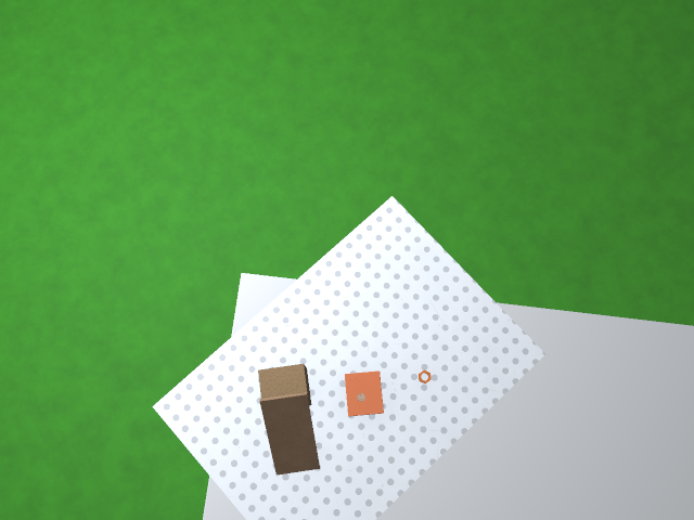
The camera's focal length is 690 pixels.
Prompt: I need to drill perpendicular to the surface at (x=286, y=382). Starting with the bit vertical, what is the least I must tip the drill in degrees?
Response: 0

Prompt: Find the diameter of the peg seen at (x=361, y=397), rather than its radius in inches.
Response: 0.5

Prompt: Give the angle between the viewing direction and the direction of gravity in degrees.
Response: 13

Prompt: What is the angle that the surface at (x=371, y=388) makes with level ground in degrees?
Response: 0

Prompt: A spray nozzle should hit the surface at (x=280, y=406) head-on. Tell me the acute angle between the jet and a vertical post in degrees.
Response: 45

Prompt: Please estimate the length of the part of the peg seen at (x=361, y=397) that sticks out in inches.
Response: 0.4

